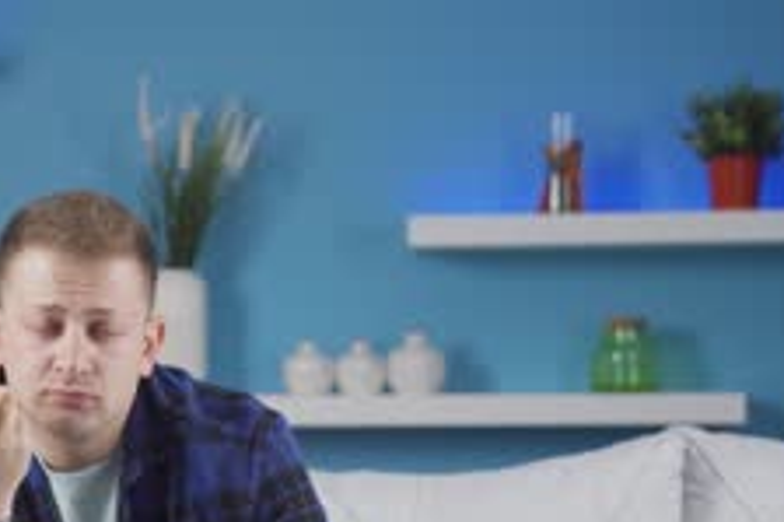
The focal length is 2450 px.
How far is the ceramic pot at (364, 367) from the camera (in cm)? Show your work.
Edges: (360, 339), (360, 396)
Physical size ~ 11.7 cm
Apparent size = 396 - 339 = 57 px
Depth = focal length * physical size / apparent size = 2450 * 11.7 / 57 = 502.9 cm
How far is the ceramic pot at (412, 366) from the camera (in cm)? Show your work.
Edges: (415, 329), (415, 395)
Physical size ~ 13.6 cm
Apparent size = 395 - 329 = 66 px
Depth = focal length * physical size / apparent size = 2450 * 13.6 / 66 = 504.8 cm
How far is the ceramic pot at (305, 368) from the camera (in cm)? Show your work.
Edges: (307, 340), (307, 396)
Physical size ~ 11.6 cm
Apparent size = 396 - 340 = 56 px
Depth = focal length * physical size / apparent size = 2450 * 11.6 / 56 = 507.5 cm
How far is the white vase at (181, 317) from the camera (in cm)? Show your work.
Edges: (188, 269), (190, 374)
Physical size ~ 21.4 cm
Apparent size = sqrt((190 - 188)**2 + (374 - 269)**2) = 105 px
Depth = focal length * physical size / apparent size = 2450 * 21.4 / 105 = 499.3 cm
